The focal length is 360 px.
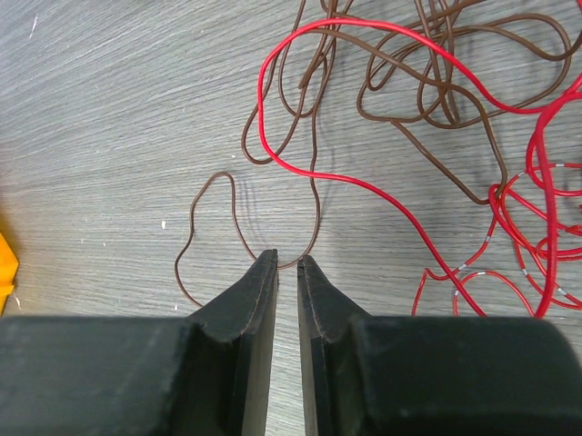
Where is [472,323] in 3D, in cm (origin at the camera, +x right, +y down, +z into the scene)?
(1.8, 1.0, 3.5)

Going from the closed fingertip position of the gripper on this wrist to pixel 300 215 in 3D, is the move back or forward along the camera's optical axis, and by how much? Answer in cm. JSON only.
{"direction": "forward", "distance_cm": 5.0}

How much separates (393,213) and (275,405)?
0.14 meters

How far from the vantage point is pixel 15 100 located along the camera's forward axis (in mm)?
354

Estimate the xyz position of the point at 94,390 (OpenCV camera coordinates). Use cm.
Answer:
(-1.7, 1.5, 3.1)

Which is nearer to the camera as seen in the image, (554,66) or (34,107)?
(554,66)

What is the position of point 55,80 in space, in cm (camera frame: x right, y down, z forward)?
(-21.0, -12.2, 31.2)

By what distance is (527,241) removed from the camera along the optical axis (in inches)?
5.65

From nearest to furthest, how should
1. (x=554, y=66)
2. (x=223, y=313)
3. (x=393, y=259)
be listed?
(x=223, y=313) < (x=554, y=66) < (x=393, y=259)

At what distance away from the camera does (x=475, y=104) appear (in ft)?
0.49

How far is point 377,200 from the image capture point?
17.5 centimetres

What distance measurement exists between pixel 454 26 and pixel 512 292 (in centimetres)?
11.5

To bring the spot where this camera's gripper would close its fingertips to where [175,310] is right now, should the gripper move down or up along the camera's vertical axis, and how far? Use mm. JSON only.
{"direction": "down", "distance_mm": 50}

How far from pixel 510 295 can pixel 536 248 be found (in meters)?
0.02

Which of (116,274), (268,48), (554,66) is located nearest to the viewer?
(554,66)

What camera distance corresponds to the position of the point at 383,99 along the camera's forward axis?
169 millimetres

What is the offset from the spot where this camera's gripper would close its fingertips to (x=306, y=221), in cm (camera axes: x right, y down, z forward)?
(1.1, -1.6, 4.8)

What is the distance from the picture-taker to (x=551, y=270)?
0.277ft

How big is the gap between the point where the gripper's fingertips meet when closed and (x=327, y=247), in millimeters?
48

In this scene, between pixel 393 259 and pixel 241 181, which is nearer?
pixel 393 259

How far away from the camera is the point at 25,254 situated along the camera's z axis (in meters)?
0.38

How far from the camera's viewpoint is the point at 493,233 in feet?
0.50

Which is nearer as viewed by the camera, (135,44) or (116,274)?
(135,44)

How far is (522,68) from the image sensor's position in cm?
13.9

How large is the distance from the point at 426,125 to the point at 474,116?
20 millimetres

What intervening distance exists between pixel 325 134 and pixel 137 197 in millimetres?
162
